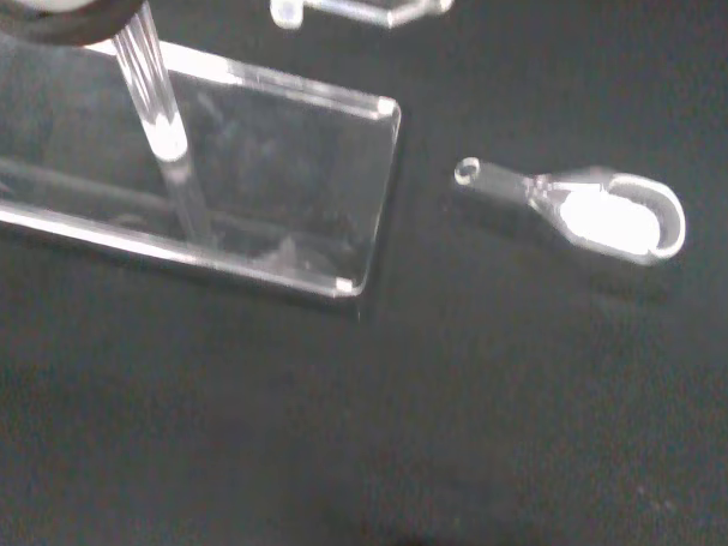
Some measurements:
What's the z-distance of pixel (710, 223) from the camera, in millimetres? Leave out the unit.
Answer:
351
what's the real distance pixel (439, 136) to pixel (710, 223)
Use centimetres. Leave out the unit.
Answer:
13.5
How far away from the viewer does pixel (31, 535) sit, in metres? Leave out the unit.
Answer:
0.281
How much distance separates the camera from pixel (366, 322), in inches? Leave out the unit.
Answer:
12.6
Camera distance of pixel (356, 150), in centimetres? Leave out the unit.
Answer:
34.2
